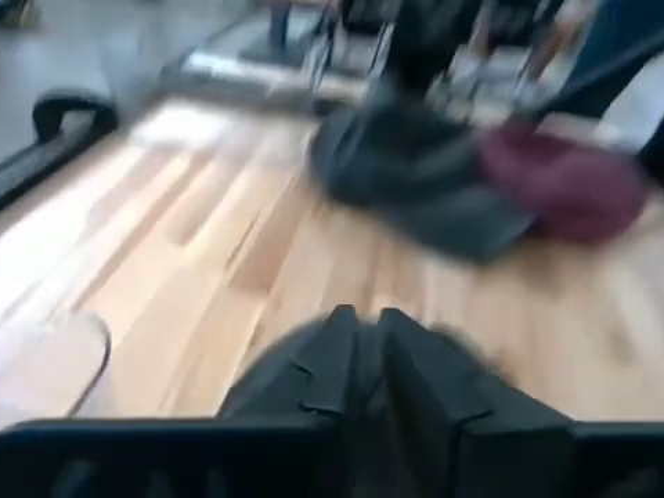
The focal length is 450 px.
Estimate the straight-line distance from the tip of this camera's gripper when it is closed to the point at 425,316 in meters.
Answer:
0.286

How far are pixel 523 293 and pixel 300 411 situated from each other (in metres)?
0.405

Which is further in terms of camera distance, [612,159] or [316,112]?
[316,112]

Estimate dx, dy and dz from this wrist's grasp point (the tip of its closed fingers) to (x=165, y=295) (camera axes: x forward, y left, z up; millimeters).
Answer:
(264, 150, -19)

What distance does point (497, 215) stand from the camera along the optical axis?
462 mm

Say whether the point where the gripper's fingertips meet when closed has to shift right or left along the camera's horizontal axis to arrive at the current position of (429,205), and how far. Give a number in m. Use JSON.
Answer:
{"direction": "right", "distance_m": 0.090}

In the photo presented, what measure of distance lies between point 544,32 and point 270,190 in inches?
13.10

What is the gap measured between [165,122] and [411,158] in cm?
35.3

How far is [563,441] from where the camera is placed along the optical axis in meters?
0.036

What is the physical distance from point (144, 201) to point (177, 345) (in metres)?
0.204

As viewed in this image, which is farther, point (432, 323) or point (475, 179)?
point (475, 179)

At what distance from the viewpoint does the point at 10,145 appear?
86.70 inches

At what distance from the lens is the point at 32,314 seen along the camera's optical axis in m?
0.343

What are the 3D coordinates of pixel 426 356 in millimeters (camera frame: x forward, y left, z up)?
(78, -16, -19)

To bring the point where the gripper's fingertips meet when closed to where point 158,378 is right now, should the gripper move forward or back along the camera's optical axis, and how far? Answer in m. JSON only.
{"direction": "forward", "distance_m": 0.202}

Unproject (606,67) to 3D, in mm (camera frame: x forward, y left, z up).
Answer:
(564, -350, 232)

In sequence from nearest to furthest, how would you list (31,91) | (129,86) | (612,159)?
1. (612,159)
2. (129,86)
3. (31,91)

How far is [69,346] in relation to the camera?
0.324m

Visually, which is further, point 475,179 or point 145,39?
point 145,39

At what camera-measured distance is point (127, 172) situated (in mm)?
516

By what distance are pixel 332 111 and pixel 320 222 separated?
0.904ft

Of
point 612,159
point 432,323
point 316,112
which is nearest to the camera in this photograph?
point 432,323

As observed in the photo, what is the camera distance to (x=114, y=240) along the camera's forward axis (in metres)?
0.422

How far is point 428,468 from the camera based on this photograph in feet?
0.229

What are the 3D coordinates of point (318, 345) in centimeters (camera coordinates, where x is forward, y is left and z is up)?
(8.3, 0.2, -1.8)

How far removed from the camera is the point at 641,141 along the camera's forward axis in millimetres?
643

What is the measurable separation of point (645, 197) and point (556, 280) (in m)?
0.210
